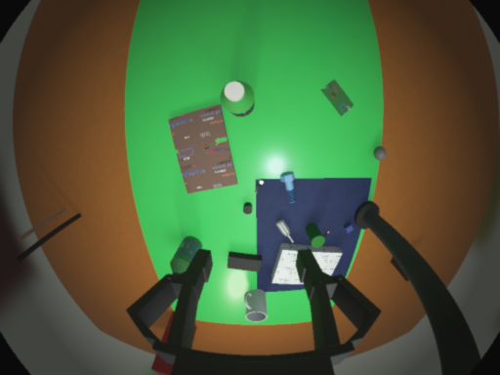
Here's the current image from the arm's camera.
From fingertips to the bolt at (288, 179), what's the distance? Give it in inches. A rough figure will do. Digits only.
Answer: 12
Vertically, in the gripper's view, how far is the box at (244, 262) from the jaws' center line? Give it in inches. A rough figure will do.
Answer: 10 down
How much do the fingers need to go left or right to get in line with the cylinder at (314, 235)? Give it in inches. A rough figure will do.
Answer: 6 to the right
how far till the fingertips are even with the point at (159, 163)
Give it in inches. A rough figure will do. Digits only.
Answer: 12
